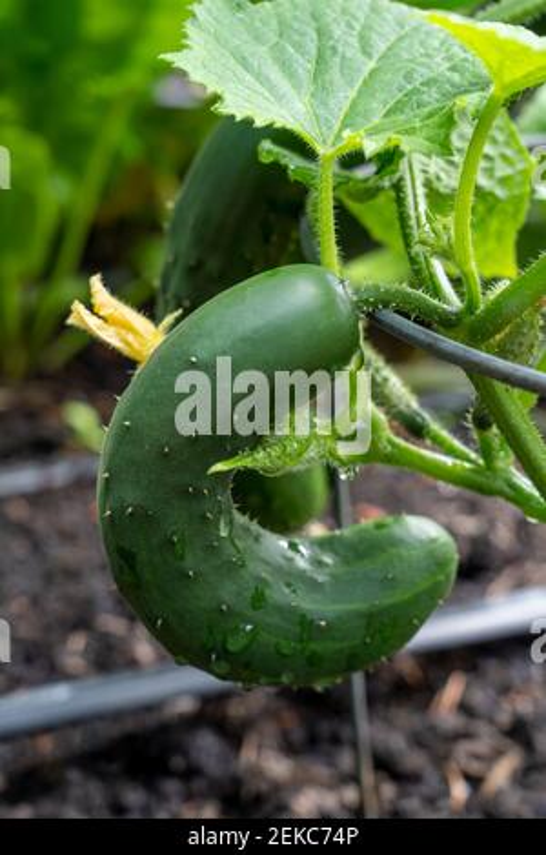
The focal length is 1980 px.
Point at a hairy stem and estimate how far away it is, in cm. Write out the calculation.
Position in the image: (468, 204)
Endpoints: (468, 311), (494, 91)
Apparent size = sqrt((494 - 468)**2 + (311 - 91)**2) = 222 px
Actual size ~ 7.8 cm
Distance = focal length * actual size / apparent size = 1980 * 7.8 / 222 = 69.6 cm
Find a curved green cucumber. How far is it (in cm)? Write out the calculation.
Position in the image: (232, 553)
Endpoints: (199, 310), (304, 684)
Apparent size = sqrt((304 - 199)**2 + (684 - 310)**2) = 388 px
Actual size ~ 14.1 cm
Distance = focal length * actual size / apparent size = 1980 * 14.1 / 388 = 72.0 cm
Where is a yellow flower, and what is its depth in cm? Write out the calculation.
Position in the image: (119, 324)
Endpoints: (75, 302), (159, 344)
Apparent size = sqrt((159 - 75)**2 + (344 - 302)**2) = 94 px
Actual size ~ 3.5 cm
Distance = focal length * actual size / apparent size = 1980 * 3.5 / 94 = 73.7 cm
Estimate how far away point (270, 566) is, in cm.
75.0
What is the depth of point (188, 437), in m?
0.687
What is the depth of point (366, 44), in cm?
72.4
